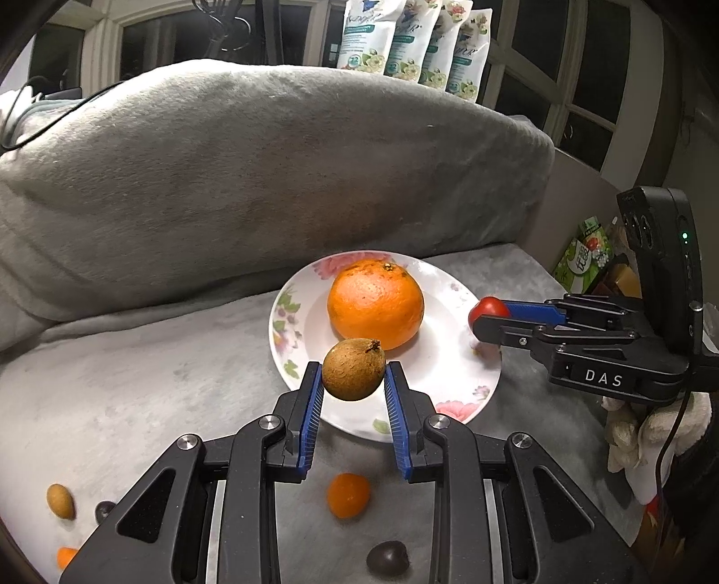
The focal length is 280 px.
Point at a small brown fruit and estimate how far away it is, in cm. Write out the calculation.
Location: (353, 368)
Edge pixels: (322, 369), (384, 369)
Size in the image = 384 - 322 = 62 px
Physical size ≈ 2.5 cm
Distance from the camera = focal length * physical size / size in the image = 280 * 2.5 / 62 = 11.3 cm
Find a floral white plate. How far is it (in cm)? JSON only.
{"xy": [445, 364], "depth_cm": 21.1}
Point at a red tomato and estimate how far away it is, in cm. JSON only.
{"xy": [490, 305], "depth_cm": 17.7}
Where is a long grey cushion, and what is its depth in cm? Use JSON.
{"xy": [166, 368], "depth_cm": 17.5}
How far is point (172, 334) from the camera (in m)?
0.197
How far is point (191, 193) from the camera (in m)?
0.153
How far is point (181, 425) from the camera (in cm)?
14.7
